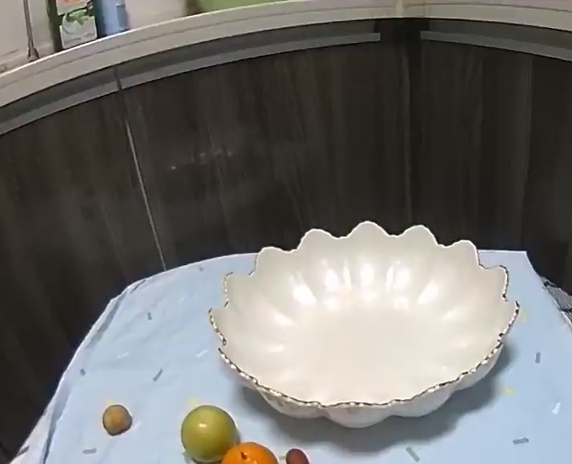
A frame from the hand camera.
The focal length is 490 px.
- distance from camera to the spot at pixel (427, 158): 790 millimetres.
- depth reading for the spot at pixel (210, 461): 367 millimetres.
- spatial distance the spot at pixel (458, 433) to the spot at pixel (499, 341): 84 millimetres.
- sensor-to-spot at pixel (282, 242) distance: 804 millimetres.
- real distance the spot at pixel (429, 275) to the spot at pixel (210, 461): 300 millimetres.
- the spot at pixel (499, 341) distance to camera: 365 millimetres.
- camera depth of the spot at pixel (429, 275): 517 millimetres.
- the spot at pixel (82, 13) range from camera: 925 millimetres.
